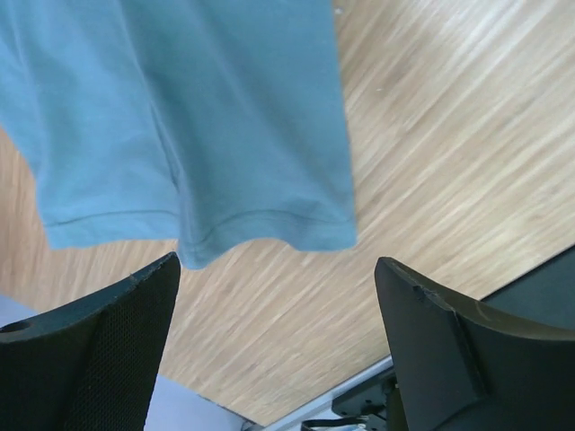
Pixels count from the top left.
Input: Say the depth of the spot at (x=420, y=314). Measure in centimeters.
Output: Estimated at 10.2 cm.
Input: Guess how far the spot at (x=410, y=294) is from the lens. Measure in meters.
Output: Roughly 0.109 m from the viewpoint.
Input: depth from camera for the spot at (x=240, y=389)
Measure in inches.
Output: It's roughly 16.2 in from the lens.
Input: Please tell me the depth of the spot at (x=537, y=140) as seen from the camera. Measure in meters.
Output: The spot at (x=537, y=140) sits about 0.184 m away.
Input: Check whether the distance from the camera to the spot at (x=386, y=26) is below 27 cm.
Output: yes
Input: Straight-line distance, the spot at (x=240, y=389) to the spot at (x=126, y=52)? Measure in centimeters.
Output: Looks like 36.5 cm.
